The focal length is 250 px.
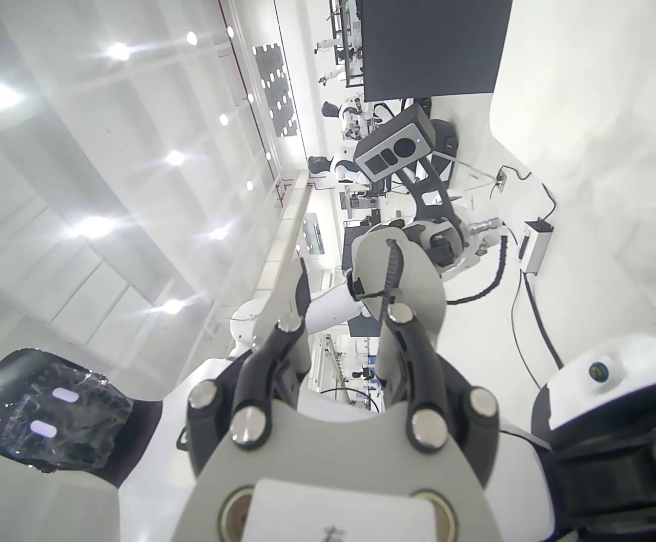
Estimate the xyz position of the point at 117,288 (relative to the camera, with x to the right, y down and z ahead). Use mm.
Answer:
(-3102, 346, 3105)

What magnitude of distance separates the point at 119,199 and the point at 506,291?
15.101 feet

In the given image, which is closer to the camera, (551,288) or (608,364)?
(608,364)

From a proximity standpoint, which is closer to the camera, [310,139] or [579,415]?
[579,415]

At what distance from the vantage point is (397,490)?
48mm

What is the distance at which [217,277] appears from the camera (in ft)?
15.627

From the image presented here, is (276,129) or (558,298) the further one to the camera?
(276,129)

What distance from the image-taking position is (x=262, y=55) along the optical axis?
4.945 metres

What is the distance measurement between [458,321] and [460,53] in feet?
6.925

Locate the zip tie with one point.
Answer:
(371, 294)

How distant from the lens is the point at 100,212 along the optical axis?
2.925 metres

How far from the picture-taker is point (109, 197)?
303.7cm

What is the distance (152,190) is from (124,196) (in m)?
0.451

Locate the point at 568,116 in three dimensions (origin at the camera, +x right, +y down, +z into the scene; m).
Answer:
(0.258, -0.169, 0.270)

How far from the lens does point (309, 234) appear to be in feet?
20.428

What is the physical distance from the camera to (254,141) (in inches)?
228.94

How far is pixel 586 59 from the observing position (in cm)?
23.4

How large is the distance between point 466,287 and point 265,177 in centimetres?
548.3
